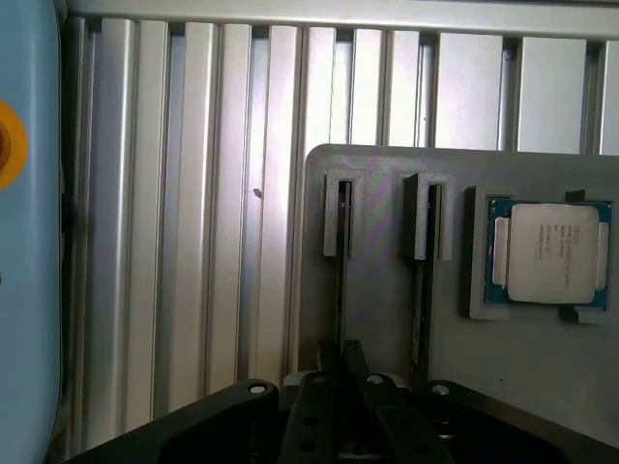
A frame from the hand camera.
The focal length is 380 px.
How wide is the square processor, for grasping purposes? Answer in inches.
2.0 in
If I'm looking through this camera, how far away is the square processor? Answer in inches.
6.3 in
